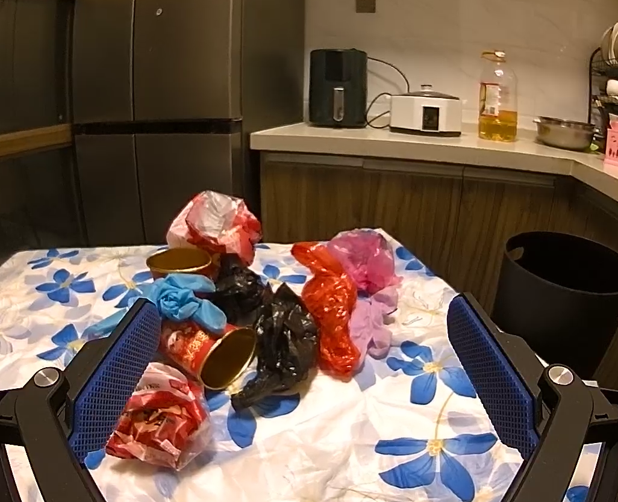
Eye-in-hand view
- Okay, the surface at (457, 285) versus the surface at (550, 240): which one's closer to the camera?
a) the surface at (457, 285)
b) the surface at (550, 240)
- b)
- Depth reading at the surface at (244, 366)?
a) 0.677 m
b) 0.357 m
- b)
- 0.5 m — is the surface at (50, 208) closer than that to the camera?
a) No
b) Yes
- a)
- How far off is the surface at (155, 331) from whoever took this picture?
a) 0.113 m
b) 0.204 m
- a)
